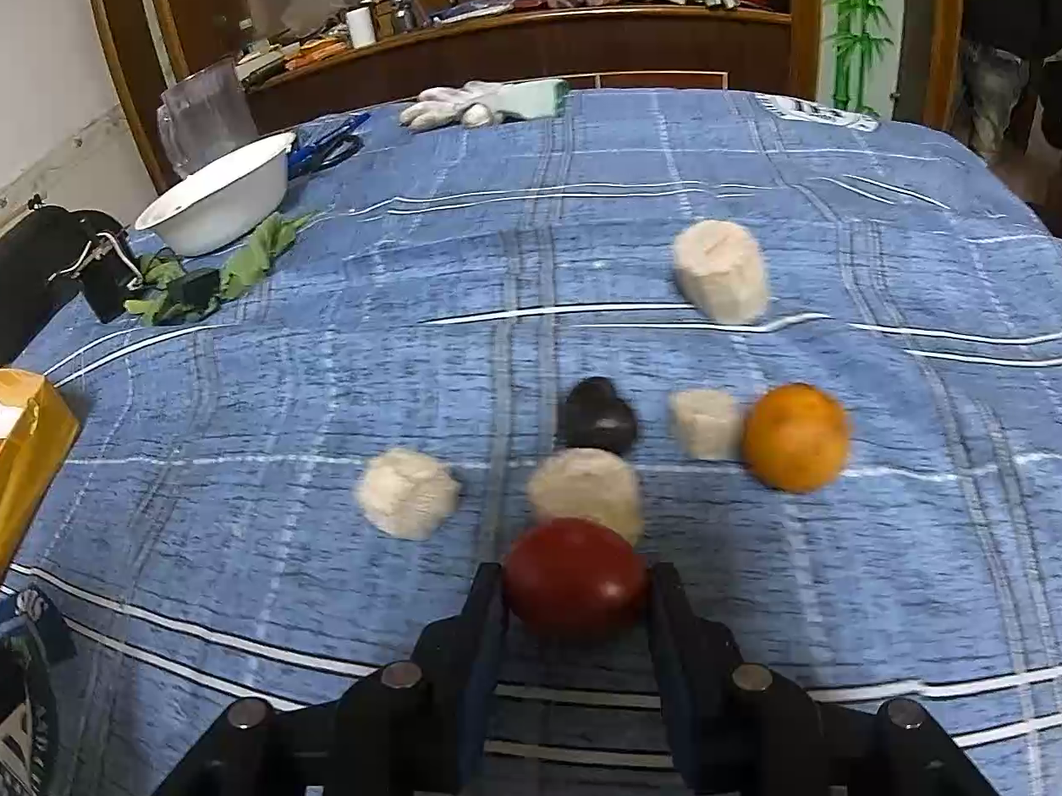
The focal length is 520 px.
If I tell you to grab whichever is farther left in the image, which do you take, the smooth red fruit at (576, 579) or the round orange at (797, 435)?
The smooth red fruit.

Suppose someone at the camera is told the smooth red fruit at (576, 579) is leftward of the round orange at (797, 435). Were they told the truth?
Yes.

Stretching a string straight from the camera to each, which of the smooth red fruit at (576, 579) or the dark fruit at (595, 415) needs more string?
The dark fruit.

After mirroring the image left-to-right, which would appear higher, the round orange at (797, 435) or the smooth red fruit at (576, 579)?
The round orange.

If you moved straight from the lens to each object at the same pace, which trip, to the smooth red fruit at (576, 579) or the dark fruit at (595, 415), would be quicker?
The smooth red fruit.

